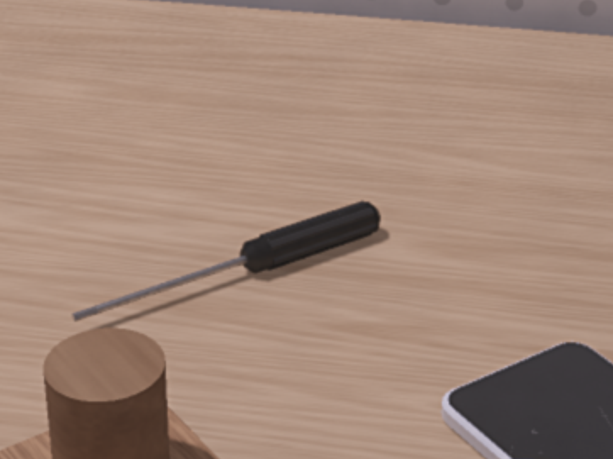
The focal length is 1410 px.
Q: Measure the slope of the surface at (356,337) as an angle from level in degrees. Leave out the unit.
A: 0
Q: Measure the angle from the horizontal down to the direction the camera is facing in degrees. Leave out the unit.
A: 32
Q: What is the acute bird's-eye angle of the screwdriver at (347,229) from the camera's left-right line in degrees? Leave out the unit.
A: 33
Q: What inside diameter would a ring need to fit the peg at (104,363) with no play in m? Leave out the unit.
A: 0.04
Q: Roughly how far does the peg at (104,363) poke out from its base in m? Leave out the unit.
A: 0.04
